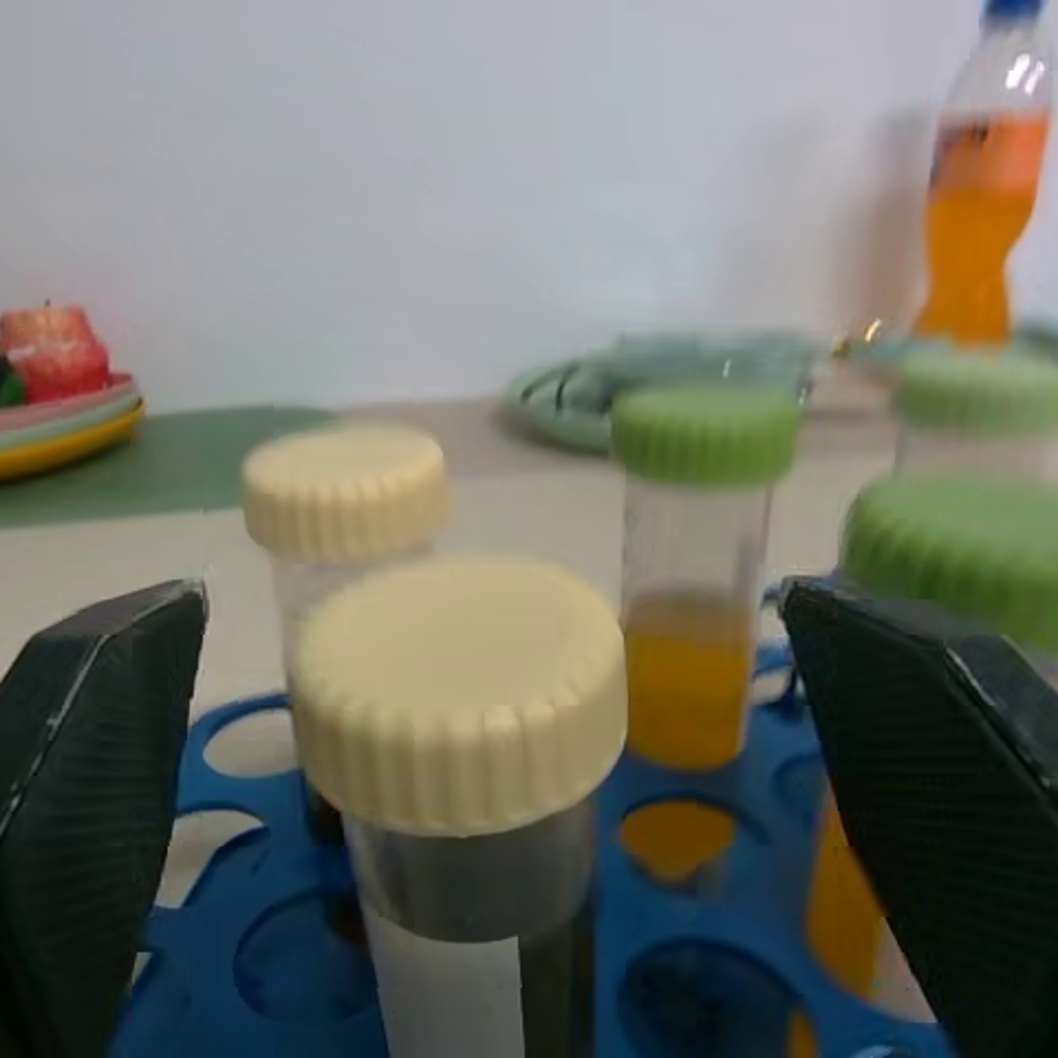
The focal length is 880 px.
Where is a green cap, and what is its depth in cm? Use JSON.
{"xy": [682, 435], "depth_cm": 15.2}
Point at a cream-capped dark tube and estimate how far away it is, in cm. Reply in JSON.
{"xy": [455, 682], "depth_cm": 7.8}
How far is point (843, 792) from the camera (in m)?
0.09
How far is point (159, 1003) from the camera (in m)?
0.13
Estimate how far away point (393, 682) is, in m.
0.08
